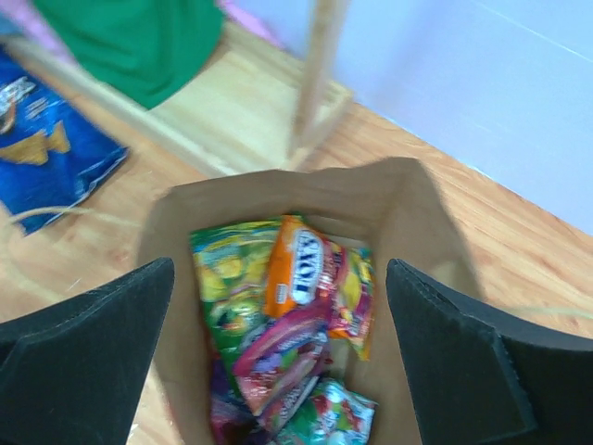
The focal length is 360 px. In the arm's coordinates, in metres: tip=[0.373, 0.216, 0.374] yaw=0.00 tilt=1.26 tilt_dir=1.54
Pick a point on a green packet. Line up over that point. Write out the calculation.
Green packet: at (334, 416)
Where the gripper would land: (261, 326)
Offset right in the picture ≈ 0.080 m
Offset up in the picture ≈ -0.083 m
Picture right, in the arm's axes = (cos(yaw), sin(yaw)) = (cos(0.00), sin(0.00)) = (1.000, 0.000)
Picture up, in the arm's axes = (-sin(yaw), cos(yaw)) = (0.000, 1.000)
Move = offset right · picture right + offset up · picture up = 0.080 · (1.000, 0.000) + (-0.083) · (0.000, 1.000) = (0.080, -0.083) m
Goal = tip + move = (0.373, 0.216) + (0.080, -0.083) = (0.453, 0.133) m
Distance to move = √(0.080² + (-0.083)²) = 0.115 m
Lined up already (within 0.02 m)? 0.115 ≥ 0.02, so no
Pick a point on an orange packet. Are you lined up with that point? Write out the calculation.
Orange packet: at (301, 273)
Where the gripper would land: (261, 326)
Offset right in the picture ≈ 0.043 m
Offset up in the picture ≈ 0.063 m
Picture right, in the arm's axes = (cos(yaw), sin(yaw)) = (cos(0.00), sin(0.00)) = (1.000, 0.000)
Picture up, in the arm's axes = (-sin(yaw), cos(yaw)) = (0.000, 1.000)
Move = offset right · picture right + offset up · picture up = 0.043 · (1.000, 0.000) + 0.063 · (0.000, 1.000) = (0.043, 0.063) m
Goal = tip + move = (0.373, 0.216) + (0.043, 0.063) = (0.416, 0.279) m
Distance to move = √(0.043² + 0.063²) = 0.076 m
Lined up (within 0.02 m)? 0.076 ≥ 0.02, so no
